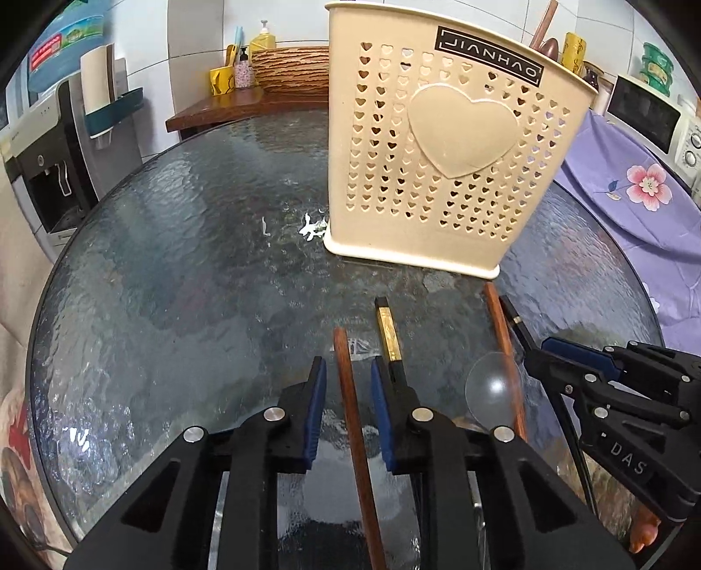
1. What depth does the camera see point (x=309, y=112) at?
about 42.6 centimeters
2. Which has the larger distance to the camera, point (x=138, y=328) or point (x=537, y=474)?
point (x=138, y=328)
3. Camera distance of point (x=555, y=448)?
about 10.6 centimeters
